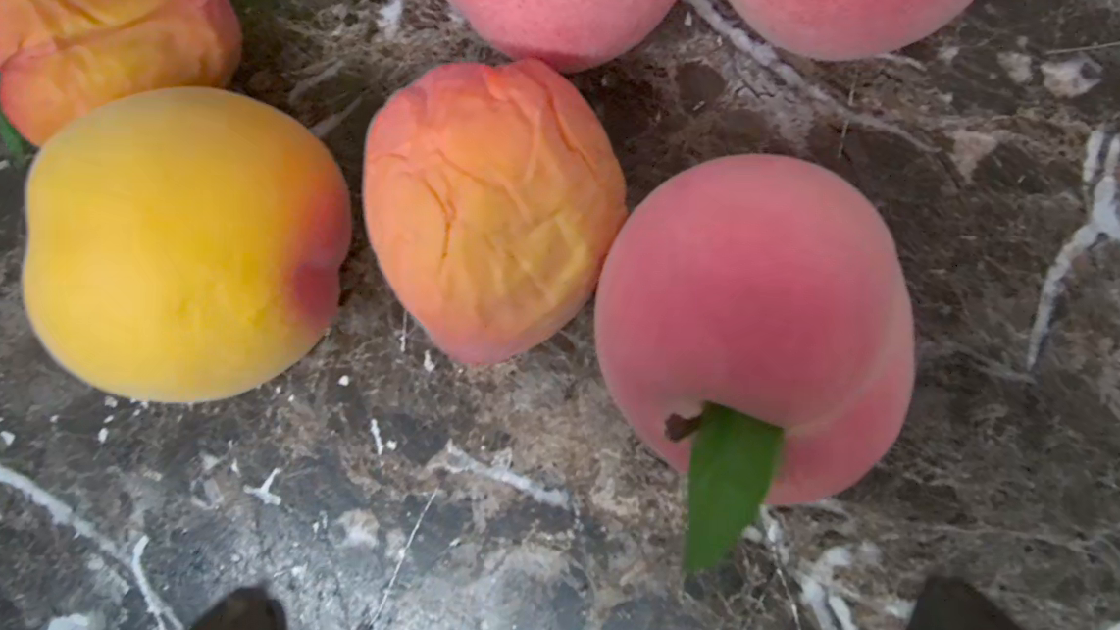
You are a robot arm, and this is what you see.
What's the biggest dimension of the leaf located at (737, 444) in m?
0.032 metres
Is it the leaf located at (737, 444) or the yellow peach located at (187, 198) that's farther from the camera?
the yellow peach
